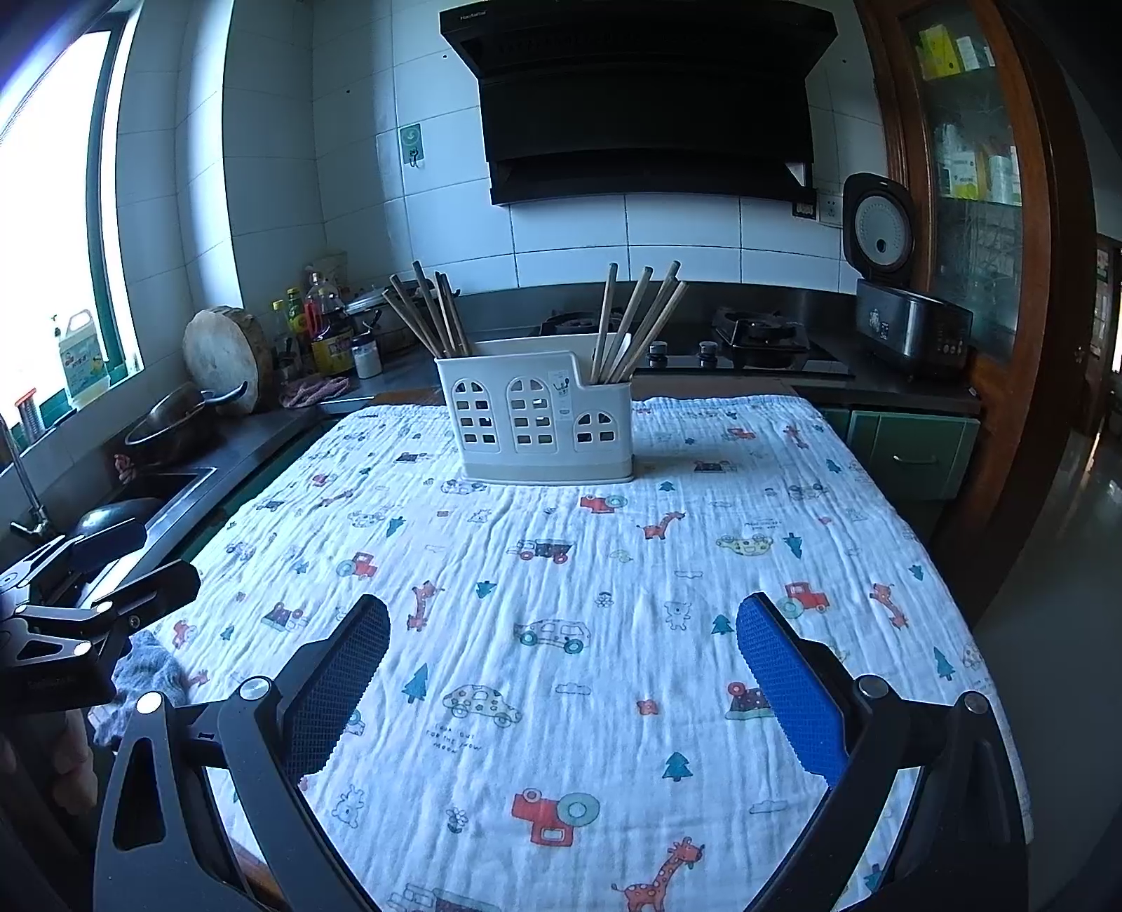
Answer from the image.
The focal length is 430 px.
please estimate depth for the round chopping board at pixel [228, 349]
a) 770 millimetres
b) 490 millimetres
a) 770 millimetres

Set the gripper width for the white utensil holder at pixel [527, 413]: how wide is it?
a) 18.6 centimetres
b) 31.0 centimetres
a) 18.6 centimetres

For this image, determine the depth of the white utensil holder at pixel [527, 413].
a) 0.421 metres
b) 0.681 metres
a) 0.421 metres

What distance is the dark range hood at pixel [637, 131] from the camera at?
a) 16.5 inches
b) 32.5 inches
b) 32.5 inches

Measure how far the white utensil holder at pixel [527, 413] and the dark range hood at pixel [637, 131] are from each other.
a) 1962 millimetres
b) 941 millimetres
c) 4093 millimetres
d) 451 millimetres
b) 941 millimetres

